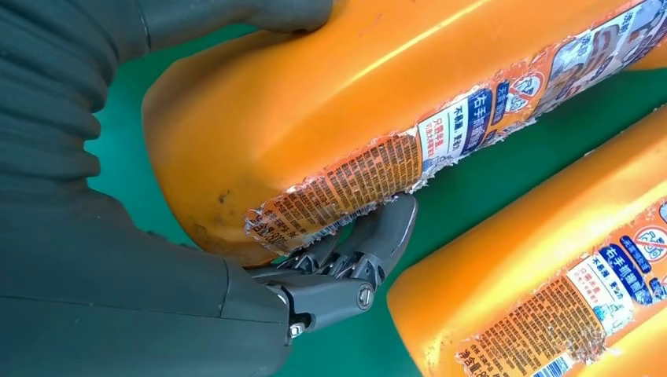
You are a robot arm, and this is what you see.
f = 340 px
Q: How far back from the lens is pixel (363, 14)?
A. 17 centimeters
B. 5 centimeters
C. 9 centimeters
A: C. 9 centimeters
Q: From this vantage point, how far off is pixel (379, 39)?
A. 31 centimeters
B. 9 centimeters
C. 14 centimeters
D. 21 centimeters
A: B. 9 centimeters
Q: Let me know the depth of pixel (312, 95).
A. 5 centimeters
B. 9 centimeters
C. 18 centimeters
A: B. 9 centimeters
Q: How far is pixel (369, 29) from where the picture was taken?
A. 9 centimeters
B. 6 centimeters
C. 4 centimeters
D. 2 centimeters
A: A. 9 centimeters
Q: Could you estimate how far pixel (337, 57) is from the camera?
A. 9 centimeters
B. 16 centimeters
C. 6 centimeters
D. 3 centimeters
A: A. 9 centimeters
